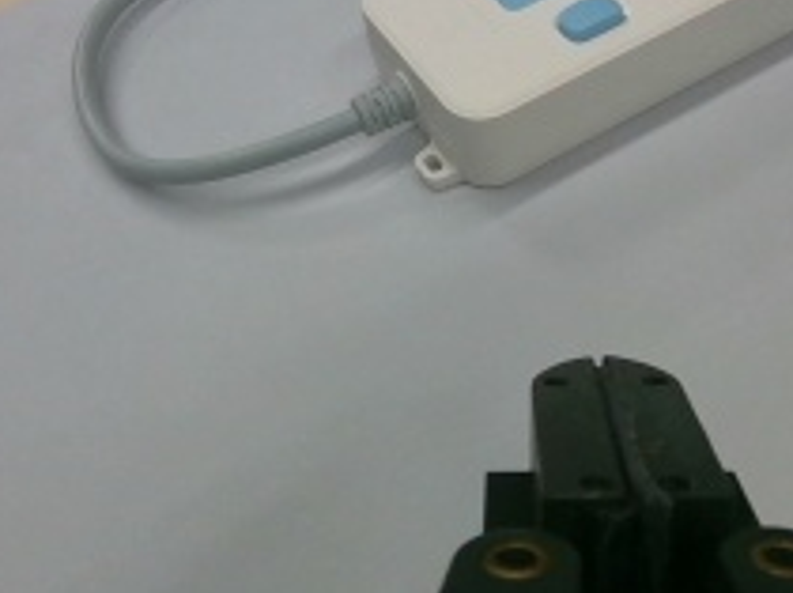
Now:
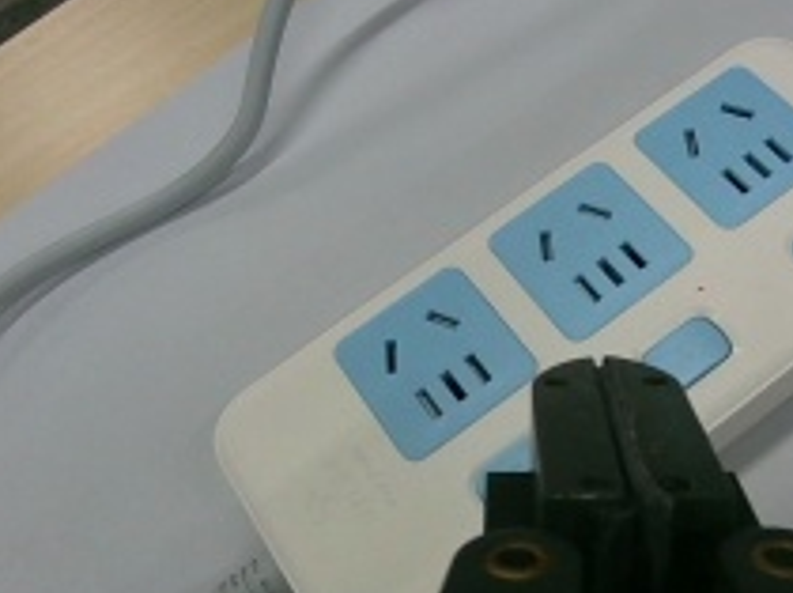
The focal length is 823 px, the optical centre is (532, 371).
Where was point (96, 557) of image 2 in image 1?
[245, 123]
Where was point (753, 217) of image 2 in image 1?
out of view
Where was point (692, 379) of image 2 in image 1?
out of view
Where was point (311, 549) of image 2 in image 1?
[436, 55]
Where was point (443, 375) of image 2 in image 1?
out of view
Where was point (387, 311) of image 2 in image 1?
out of view
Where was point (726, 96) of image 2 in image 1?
out of view
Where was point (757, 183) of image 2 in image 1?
out of view
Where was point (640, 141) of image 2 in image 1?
out of view
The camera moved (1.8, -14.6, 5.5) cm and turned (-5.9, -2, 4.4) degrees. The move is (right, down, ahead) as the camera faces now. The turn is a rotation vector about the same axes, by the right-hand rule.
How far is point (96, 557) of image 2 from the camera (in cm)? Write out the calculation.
In image 1: (245, 123)
Lens distortion: small
Without the rotation = (245, 123) rotated by (5.9, 2, -4.4) degrees = (245, 54)
Disparity in y = 54 - 557 = -503 px
Pixels from centre = 54 - 371 = -317 px
Depth = (focal length × move down - pixels from centre × move ahead) / disparity = (823 × (-14.6) - (-317) × 5.5) / (-503) = (-12015.8 - (-1743.5)) / (-503) = -10272.3 / (-503) = 20.4 cm
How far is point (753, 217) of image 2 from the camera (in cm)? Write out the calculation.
In image 1: out of view, so can't triangulate
Depth ≈ 18.1 cm
